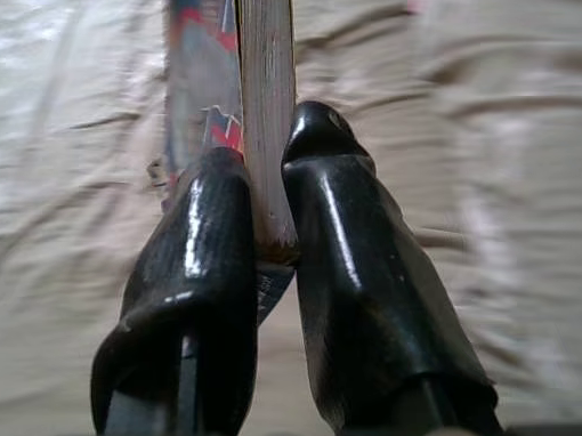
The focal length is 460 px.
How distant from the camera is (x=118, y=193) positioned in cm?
54.5

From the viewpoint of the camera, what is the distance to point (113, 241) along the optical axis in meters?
0.497

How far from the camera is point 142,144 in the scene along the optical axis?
59.3 cm

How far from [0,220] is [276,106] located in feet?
1.947

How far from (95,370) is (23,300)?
18.77 inches

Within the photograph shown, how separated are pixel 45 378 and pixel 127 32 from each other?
0.604 meters

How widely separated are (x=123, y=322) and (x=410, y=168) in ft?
1.492

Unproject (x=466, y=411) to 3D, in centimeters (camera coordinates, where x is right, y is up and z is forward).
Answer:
(2.7, -3.1, 7.4)

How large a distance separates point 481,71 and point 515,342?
245 mm

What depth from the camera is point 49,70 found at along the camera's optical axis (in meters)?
0.756

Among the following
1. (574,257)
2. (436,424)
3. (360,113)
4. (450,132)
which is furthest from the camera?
(360,113)

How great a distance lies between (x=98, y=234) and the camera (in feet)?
1.666

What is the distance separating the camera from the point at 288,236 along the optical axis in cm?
8.0

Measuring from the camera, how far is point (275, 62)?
3.34 inches

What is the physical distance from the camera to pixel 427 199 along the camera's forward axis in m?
0.461

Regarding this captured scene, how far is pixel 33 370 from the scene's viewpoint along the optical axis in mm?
418

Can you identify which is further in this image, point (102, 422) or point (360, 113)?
point (360, 113)

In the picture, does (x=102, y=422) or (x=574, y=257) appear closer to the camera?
(x=102, y=422)

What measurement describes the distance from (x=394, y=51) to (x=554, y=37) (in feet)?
0.760

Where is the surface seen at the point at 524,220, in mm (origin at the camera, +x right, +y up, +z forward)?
(169, -2, 344)

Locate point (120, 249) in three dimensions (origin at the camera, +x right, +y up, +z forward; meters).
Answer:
(-0.189, -0.035, 0.489)

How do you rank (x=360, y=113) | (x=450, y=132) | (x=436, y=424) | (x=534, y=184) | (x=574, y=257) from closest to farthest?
1. (x=436, y=424)
2. (x=574, y=257)
3. (x=534, y=184)
4. (x=450, y=132)
5. (x=360, y=113)

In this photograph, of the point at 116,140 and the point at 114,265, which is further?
the point at 116,140
